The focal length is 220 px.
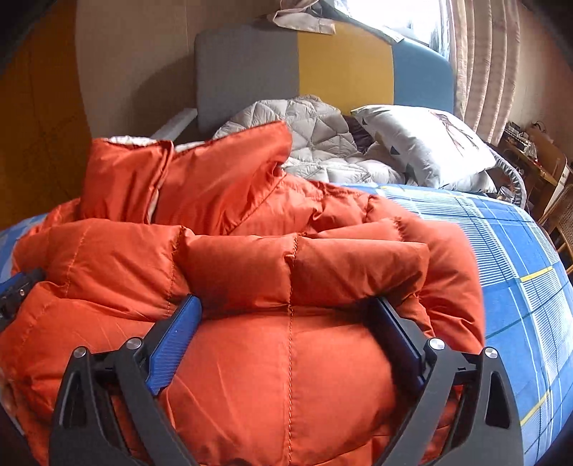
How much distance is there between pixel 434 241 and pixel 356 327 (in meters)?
0.067

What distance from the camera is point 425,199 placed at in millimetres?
249

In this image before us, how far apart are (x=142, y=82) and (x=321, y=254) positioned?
1313 millimetres

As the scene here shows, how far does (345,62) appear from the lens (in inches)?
23.17

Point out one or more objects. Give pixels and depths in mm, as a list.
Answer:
- grey quilt [308,140]: 593 mm
- white pillow [426,143]: 432 mm
- jacket [287,358]: 80 mm
- headboard [344,68]: 603 mm

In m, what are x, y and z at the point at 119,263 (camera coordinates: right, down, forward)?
(-0.092, 0.013, 0.098)

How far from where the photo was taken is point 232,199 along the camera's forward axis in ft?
0.543

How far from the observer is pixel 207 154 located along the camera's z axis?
0.170m

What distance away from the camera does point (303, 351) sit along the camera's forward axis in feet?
0.272

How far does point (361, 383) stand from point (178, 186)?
0.176 metres

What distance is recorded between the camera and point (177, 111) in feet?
2.977

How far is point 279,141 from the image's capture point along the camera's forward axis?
0.192m

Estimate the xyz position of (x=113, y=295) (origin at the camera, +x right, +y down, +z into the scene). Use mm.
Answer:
(-94, 30, 92)

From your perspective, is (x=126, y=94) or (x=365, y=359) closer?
(x=365, y=359)

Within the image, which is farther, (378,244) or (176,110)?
(176,110)

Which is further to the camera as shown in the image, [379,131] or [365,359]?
[379,131]

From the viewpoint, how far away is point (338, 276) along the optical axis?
0.096m

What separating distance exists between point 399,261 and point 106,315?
15.3cm
